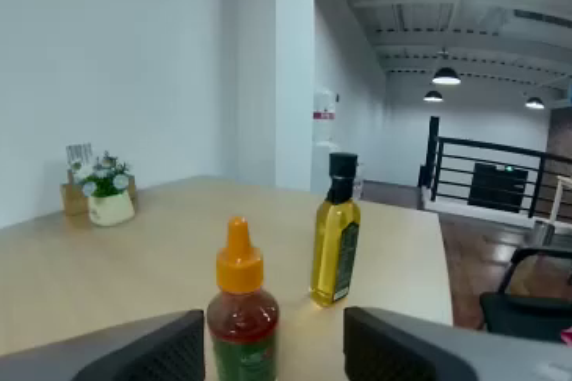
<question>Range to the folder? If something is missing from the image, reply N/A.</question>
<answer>N/A</answer>
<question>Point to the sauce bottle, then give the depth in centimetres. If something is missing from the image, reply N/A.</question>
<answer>(245, 320), 14.4 centimetres</answer>
